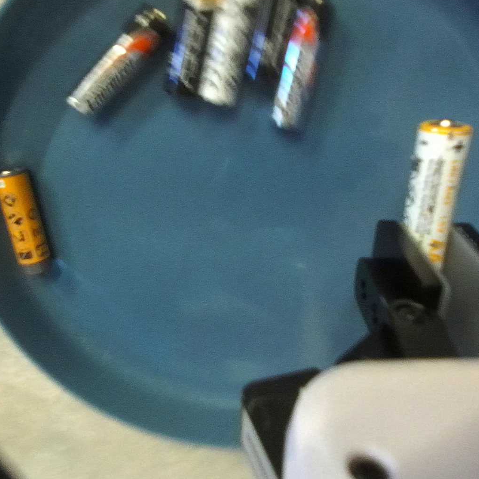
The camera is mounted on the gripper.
Grasp planning: width of the silver-and-orange battery at (113, 69)?
A: 14 millimetres
B: 92 millimetres
C: 49 millimetres
D: 26 millimetres
Answer:
A
Please compare the silver-and-orange battery at (113, 69) and the white battery at (436, 182) and say which is nearer to the camera.
A: the white battery
B: the silver-and-orange battery
Answer:
A
Could you tell me how long the silver-and-orange battery at (113, 69) is in the real world?
A: 103 millimetres
B: 212 millimetres
C: 433 millimetres
D: 50 millimetres
Answer:
D
Measure how far the orange battery at (21, 221) and the silver-and-orange battery at (113, 69) are from each other.
A: 78 millimetres
B: 170 millimetres
Answer:
A
